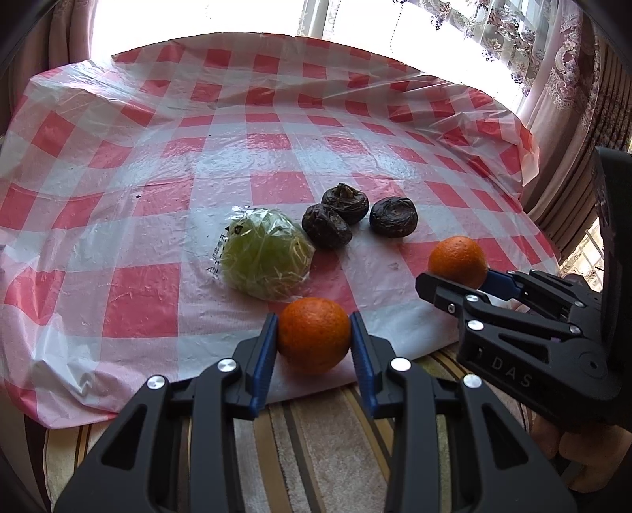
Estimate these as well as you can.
The depth of the orange at 314,334 is 101 millimeters.
The distance from the striped cushion at 316,454 to the orange at 314,334 is 58 millimeters.
The spot at pixel 108,290 lies at a distance from the spot at pixel 113,281 of about 9 millimeters.
The spot at pixel 108,290 lies at roughly 124 millimeters from the camera.
In this image, the depth of the striped cushion at 316,454 is roughly 83 millimeters.
The camera sees the spot at pixel 464,159 at a depth of 434 millimeters.
A string stretched from the spot at pixel 487,209 to the spot at pixel 449,189 would measure 75 millimeters.
